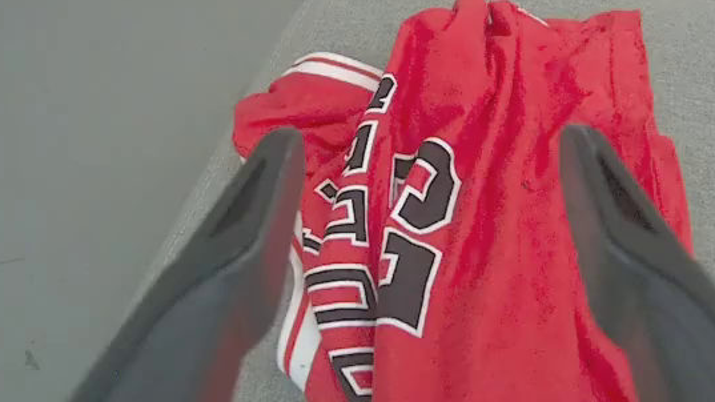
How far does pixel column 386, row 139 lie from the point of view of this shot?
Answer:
around 0.31 m
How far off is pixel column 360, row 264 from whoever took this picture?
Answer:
around 0.28 m
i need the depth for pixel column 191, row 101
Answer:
around 0.86 m
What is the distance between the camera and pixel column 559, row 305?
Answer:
around 0.28 m
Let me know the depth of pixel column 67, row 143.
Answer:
around 0.85 m
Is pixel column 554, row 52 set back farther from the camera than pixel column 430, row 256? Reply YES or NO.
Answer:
YES
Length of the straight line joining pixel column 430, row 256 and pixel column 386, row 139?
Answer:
around 0.06 m
